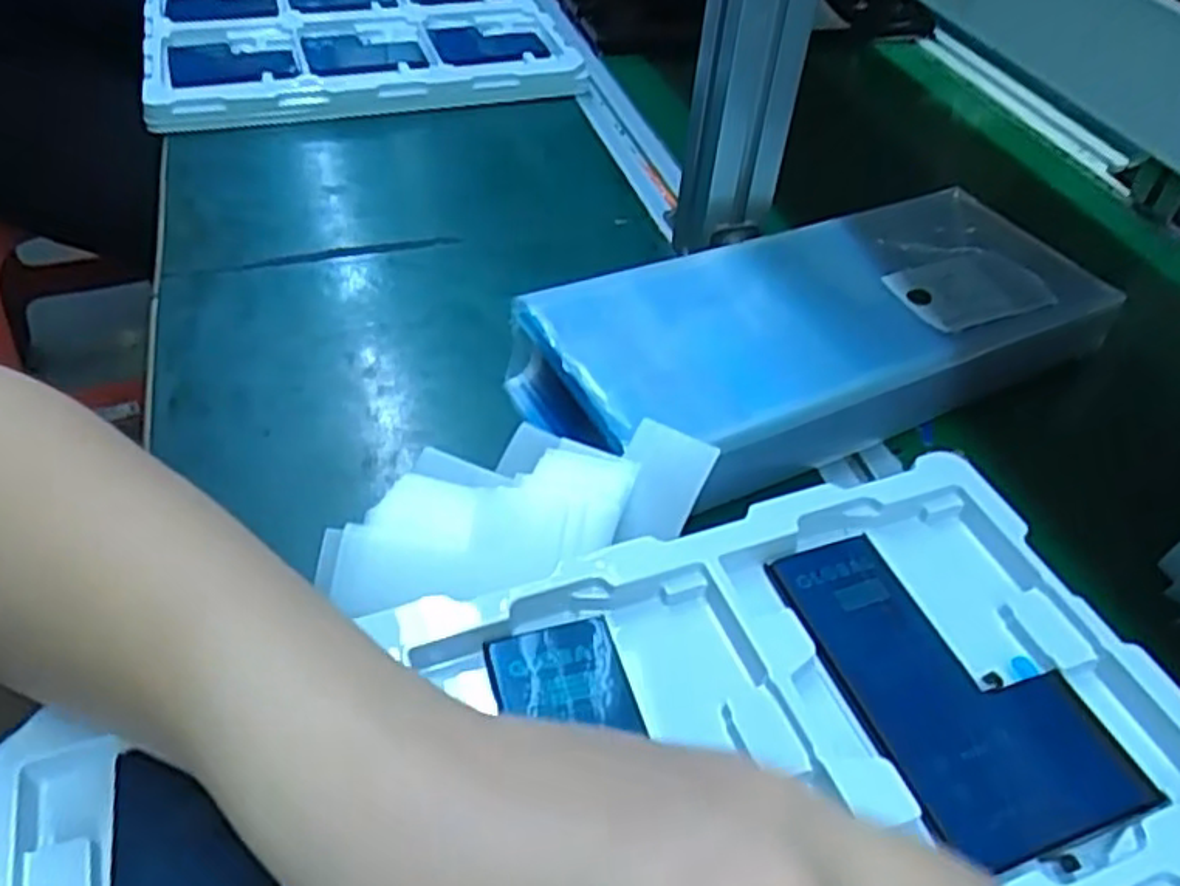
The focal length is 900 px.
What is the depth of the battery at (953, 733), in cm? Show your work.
Edges: (813, 548), (1068, 846)
True span ≈ 11.9 cm
Span in pixels = √((1068 − 813)² + (846 − 548)²) = 392 px
Distance = focal length × true span ÷ span in pixels = 900 × 11.9 ÷ 392 = 27.3 cm
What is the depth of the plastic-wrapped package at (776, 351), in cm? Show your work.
Edges: (532, 426), (1106, 284)
True span ≈ 30.8 cm
Span in pixels = √((1106 − 532)² + (426 − 284)²) = 591 px
Distance = focal length × true span ÷ span in pixels = 900 × 30.8 ÷ 591 = 46.9 cm
